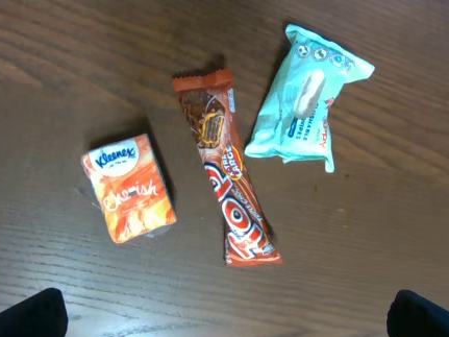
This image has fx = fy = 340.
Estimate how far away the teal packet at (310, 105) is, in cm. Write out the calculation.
Real span ≈ 10.9 cm
Opposite edges: (292, 160), (332, 42)
Span in pixels = √((332 - 292)² + (160 - 42)²) = 125 px
Depth = focal length × real span / span in pixels = 340 × 10.9 / 125 = 29.6 cm
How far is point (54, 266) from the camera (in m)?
0.28
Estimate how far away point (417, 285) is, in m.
0.38
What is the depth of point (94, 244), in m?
0.28
